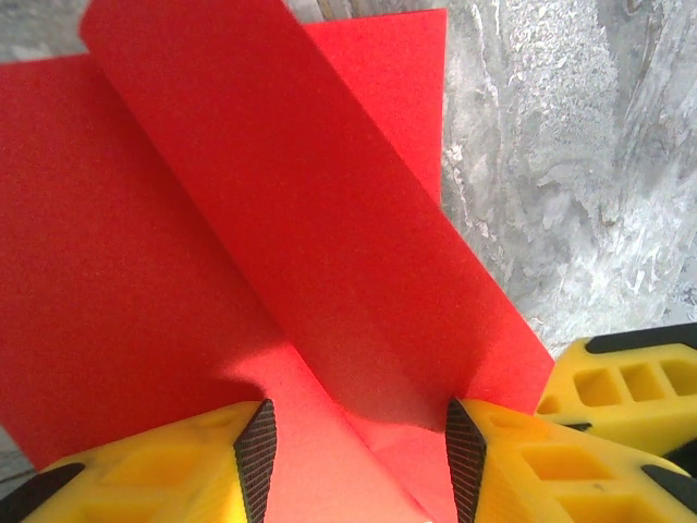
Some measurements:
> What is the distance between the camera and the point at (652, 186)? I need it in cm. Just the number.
27.3
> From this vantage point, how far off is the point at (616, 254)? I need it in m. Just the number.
0.265
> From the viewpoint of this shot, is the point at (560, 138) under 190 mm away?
yes
